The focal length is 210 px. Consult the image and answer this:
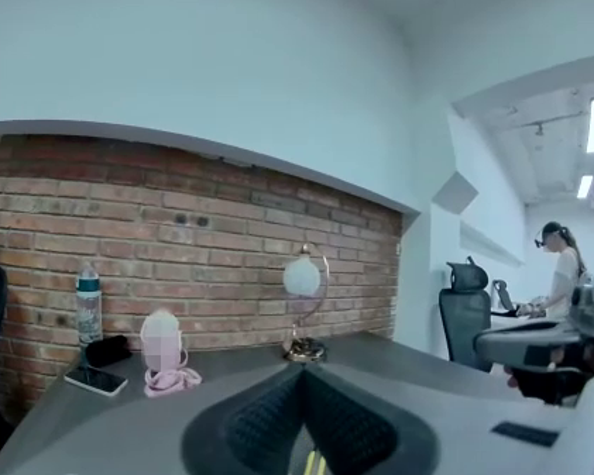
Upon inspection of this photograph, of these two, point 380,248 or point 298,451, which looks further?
point 380,248

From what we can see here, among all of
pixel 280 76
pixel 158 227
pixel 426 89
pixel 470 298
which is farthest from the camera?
pixel 426 89

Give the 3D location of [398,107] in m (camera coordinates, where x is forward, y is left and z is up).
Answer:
(1.078, -0.579, 0.766)

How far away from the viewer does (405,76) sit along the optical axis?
118.6 cm

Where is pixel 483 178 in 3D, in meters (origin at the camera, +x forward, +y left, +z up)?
(1.770, -1.924, 0.663)

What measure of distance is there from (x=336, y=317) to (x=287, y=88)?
96.7 centimetres

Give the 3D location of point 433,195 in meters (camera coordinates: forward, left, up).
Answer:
(1.013, -0.724, 0.238)

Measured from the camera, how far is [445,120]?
0.972m

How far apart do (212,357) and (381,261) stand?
0.908 m

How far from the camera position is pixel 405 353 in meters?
0.692

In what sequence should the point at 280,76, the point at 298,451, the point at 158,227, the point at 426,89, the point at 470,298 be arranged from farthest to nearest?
the point at 426,89
the point at 470,298
the point at 280,76
the point at 158,227
the point at 298,451

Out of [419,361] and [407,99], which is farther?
[407,99]

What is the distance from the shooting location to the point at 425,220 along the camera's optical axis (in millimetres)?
1048

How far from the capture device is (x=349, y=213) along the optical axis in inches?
38.97

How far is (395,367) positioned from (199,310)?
2.222 feet

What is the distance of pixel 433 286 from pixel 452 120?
3.141 ft

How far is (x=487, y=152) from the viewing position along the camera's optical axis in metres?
2.062

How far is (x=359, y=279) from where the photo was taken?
98.8 cm

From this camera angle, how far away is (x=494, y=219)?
1.866 m

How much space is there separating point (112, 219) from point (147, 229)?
11.8cm

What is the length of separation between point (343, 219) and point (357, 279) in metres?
0.300

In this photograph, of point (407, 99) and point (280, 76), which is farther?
point (407, 99)

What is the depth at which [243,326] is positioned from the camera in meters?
0.707
